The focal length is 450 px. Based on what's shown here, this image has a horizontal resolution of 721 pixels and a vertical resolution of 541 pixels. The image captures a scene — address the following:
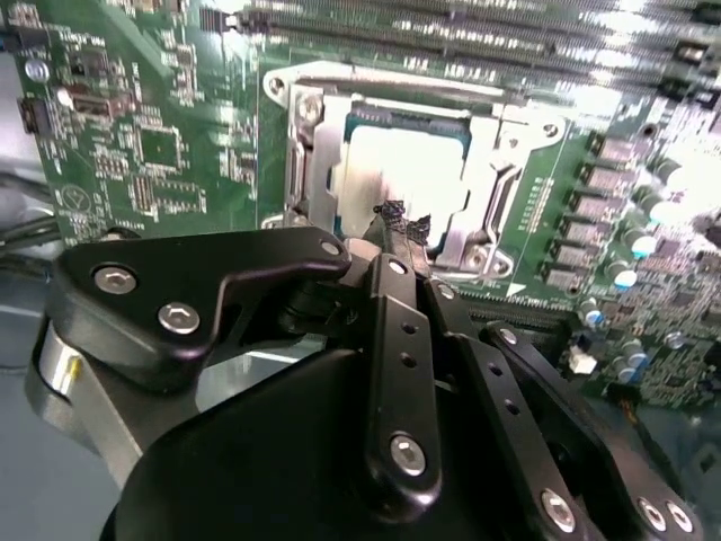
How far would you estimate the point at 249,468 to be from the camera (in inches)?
2.33

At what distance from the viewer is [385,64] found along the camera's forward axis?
0.144 metres

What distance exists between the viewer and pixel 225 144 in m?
0.166

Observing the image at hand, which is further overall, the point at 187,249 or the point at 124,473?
the point at 187,249

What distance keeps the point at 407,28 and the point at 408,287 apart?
0.272 feet

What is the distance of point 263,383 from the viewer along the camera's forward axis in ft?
0.243

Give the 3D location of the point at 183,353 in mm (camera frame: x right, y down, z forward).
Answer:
(-27, 13, 67)

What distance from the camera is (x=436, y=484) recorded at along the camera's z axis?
0.061 m

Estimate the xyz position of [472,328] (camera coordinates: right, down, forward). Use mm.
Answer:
(29, 15, 114)

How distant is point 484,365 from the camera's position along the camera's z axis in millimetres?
93

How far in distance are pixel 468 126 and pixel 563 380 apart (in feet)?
0.280

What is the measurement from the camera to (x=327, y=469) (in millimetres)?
64

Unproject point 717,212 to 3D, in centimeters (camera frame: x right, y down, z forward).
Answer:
(12.9, -2.0, 15.9)

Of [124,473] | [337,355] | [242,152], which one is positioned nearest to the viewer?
[124,473]

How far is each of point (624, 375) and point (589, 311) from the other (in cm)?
4.0

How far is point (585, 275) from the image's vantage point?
17.8cm

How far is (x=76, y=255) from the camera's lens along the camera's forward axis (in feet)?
0.238

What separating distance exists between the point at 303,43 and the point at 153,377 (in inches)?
4.64

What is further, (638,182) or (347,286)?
(638,182)

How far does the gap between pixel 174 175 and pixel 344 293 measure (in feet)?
0.340

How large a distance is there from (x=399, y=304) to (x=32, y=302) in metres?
0.209

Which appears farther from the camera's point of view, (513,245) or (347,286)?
(513,245)

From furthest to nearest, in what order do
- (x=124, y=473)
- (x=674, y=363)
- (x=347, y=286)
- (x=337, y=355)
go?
(x=674, y=363) → (x=347, y=286) → (x=337, y=355) → (x=124, y=473)
